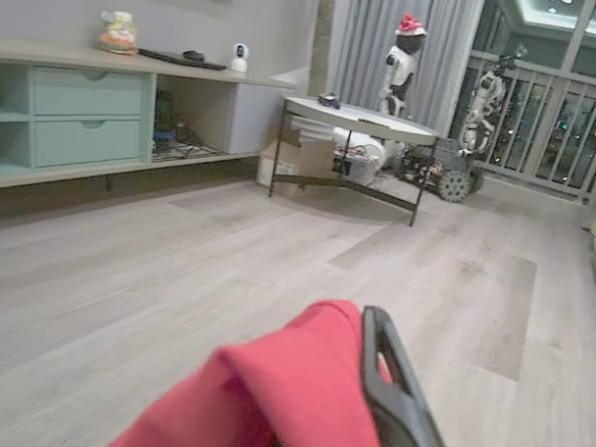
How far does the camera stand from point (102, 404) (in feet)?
3.086

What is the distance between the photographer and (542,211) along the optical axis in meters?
3.450

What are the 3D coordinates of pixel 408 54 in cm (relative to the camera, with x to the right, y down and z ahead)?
(72.5, -110.2, 319.2)

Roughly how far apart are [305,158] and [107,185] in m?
0.901

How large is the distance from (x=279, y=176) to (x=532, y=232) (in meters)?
1.554

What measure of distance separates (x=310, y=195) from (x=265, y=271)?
40.86 inches

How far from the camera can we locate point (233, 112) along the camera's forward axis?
89.69 inches

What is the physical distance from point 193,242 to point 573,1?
3.393 meters

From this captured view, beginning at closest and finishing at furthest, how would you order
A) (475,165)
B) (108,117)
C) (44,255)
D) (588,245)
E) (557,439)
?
(557,439) → (44,255) → (108,117) → (588,245) → (475,165)

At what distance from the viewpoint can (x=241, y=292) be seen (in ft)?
4.786

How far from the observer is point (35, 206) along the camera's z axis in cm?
181.1

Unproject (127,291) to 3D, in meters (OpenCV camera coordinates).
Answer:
(-0.446, 0.184, 1.352)

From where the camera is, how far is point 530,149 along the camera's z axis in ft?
12.107

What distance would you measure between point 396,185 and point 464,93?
3.656ft

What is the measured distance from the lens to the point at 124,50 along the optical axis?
1.979 meters

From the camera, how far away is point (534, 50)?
361.9cm

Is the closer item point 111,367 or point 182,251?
point 111,367

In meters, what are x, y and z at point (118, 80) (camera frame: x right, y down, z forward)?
(-0.583, -0.466, 1.702)

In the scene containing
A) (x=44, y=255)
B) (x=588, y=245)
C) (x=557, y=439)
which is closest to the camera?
(x=557, y=439)

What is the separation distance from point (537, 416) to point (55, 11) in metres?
2.028

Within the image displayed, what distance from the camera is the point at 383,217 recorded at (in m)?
2.510

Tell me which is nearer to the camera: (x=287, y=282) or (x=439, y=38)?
(x=287, y=282)
